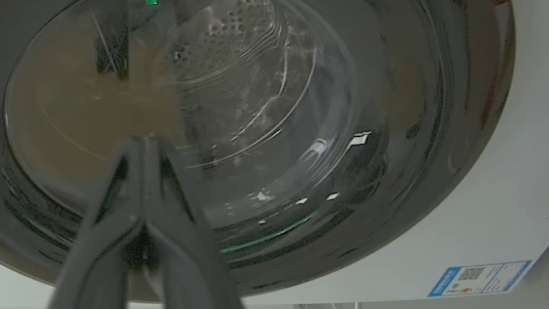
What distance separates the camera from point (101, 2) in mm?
322

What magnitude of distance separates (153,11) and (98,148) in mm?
164

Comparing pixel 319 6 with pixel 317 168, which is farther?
pixel 317 168

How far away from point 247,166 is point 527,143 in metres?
0.267

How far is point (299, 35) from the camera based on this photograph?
0.395 m

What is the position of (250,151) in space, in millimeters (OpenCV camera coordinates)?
(-26, -4, 500)

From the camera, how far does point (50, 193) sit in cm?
44.2

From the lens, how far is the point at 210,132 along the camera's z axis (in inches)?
18.88

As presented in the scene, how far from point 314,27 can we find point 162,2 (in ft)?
0.378

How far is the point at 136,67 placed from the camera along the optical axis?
41.2cm

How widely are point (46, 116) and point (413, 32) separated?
0.993ft

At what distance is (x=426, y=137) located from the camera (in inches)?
17.62

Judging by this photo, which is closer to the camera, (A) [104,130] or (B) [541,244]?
(A) [104,130]

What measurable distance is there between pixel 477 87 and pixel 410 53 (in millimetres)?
64

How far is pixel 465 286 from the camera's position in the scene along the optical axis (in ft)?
2.266

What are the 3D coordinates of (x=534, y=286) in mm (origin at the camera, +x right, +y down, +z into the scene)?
(328, 170, 742)

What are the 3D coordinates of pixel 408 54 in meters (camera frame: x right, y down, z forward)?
(0.095, -0.075, 0.390)

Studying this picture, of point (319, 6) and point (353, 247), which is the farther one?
point (353, 247)

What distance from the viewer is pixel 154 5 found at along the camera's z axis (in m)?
0.350

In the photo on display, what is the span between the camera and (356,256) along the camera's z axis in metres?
0.540

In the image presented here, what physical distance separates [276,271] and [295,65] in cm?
23.6
